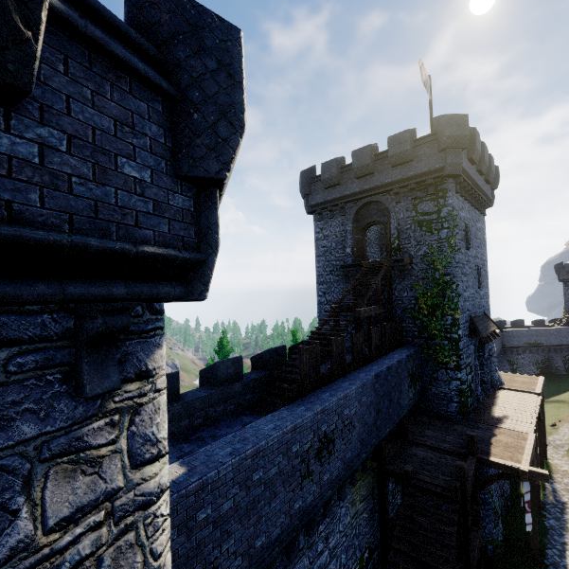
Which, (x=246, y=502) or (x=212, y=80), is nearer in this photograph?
(x=212, y=80)

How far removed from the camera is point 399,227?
19438 millimetres

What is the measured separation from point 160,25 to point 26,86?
209cm

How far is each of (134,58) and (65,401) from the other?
3186 millimetres

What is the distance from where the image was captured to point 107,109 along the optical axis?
2.60 m

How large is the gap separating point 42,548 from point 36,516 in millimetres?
280

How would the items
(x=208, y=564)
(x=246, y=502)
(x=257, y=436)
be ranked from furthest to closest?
(x=257, y=436), (x=246, y=502), (x=208, y=564)

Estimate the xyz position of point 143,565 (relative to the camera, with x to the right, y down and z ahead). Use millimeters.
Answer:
(-1504, 3002, 3178)

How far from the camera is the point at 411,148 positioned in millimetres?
18103

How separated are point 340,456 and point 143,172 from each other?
33.8 feet

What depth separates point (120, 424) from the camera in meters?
3.05

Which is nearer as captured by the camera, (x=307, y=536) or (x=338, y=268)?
(x=307, y=536)

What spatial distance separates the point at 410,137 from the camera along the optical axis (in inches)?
712

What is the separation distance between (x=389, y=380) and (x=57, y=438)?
537 inches

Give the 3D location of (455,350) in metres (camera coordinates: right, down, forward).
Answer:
(9.73, 3.78, 17.27)

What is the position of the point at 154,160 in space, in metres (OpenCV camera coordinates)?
(-1.29, -1.23, 3.01)

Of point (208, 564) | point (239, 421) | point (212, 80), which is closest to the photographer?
point (212, 80)

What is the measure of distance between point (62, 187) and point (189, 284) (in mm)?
1492

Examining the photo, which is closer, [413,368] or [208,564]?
[208,564]

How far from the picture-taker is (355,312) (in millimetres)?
15289

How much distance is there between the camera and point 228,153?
3.38 metres

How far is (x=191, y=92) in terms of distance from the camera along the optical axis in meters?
3.30

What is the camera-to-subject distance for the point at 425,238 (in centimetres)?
1835
